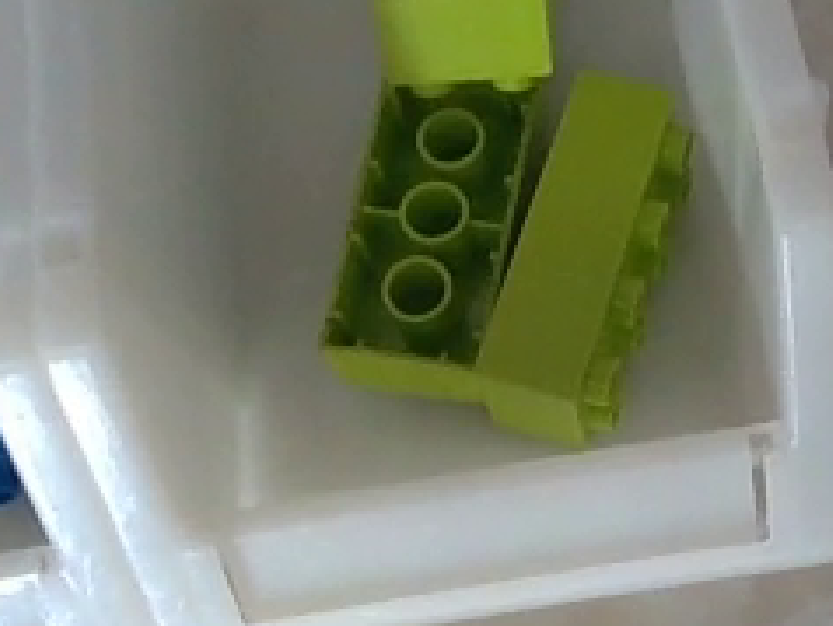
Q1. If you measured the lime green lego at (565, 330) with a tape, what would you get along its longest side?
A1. roughly 6.9 centimetres

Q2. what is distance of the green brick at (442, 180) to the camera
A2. roughly 27.1 centimetres

